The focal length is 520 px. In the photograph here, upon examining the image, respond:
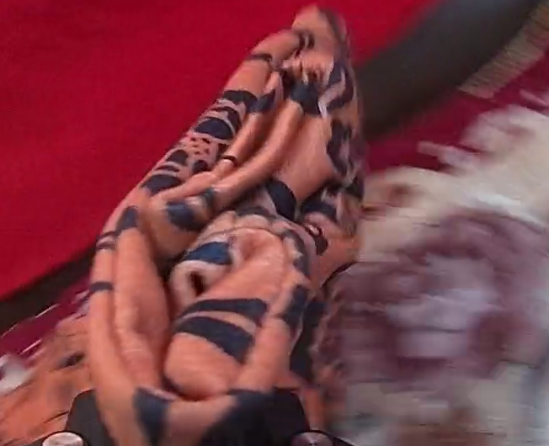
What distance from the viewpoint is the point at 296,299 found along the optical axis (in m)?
0.097

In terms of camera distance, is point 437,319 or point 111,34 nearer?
point 437,319

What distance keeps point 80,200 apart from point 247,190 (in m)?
0.392

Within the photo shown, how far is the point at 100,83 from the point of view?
0.450 meters

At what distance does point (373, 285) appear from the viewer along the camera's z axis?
0.324m

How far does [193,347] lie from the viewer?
8.6cm

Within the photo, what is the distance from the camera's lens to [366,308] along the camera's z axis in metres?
0.314

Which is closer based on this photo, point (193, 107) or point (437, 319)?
point (437, 319)

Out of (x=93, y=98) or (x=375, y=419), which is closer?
(x=375, y=419)

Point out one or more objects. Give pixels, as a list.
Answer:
- orange floral garment [238, 273]

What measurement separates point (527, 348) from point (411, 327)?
72 mm

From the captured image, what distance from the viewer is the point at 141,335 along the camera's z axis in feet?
0.291

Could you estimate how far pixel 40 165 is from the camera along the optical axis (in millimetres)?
465

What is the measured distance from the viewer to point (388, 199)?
375 millimetres

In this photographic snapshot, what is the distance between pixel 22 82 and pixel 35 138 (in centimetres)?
6.1

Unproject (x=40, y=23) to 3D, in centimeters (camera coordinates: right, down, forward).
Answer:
(-22.4, -19.8, 44.6)

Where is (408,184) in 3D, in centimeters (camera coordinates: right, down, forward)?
(10.0, -2.7, 37.5)
